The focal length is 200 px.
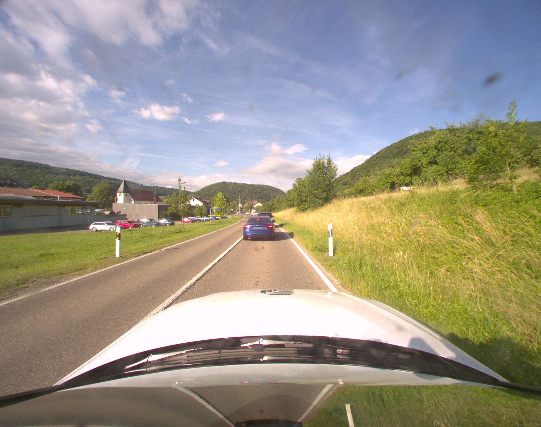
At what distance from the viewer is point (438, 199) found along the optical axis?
8124 millimetres

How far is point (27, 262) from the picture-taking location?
352 inches

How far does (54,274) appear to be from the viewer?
17.5 feet

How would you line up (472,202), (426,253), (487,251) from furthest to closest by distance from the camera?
(472,202), (426,253), (487,251)

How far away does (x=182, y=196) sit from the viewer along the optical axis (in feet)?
92.9

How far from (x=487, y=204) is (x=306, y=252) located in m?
6.00

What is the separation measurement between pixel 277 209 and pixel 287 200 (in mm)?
5134

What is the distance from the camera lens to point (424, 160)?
22623 millimetres

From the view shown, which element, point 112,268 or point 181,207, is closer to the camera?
point 112,268

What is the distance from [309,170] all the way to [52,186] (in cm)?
10278

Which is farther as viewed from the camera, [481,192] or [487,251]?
[481,192]

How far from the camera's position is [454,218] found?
6.58 meters

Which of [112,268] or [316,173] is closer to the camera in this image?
[112,268]

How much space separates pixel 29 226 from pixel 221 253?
4553 cm

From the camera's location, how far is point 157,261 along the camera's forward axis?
6615 mm

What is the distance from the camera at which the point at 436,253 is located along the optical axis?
502 centimetres

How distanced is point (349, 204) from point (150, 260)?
1490cm

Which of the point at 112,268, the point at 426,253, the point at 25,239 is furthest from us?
the point at 25,239

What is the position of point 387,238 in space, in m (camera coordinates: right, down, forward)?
(3.57, 0.82, 6.40)

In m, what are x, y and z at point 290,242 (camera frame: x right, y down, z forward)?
(0.85, 1.52, 10.36)

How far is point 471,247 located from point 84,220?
57.2 metres

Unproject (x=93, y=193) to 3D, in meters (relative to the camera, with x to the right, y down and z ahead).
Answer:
(-64.12, -6.56, 71.92)

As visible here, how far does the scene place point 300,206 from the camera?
3587cm
